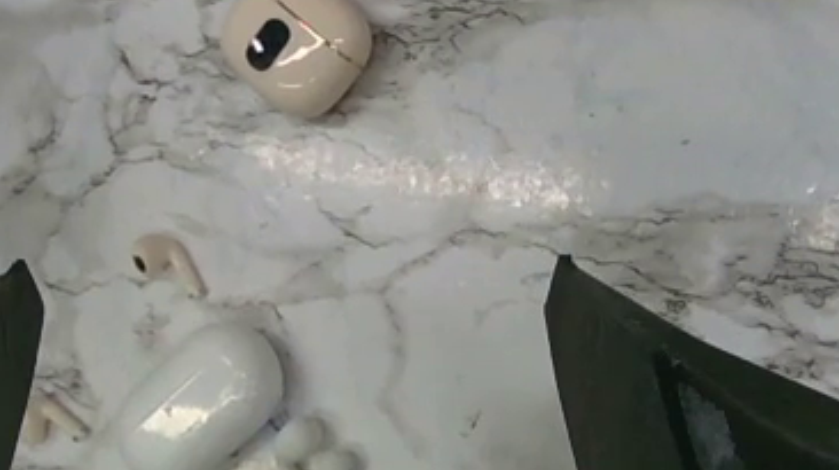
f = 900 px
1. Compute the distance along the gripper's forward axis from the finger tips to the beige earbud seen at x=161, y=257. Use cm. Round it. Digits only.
11
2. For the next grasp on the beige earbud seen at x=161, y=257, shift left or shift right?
left
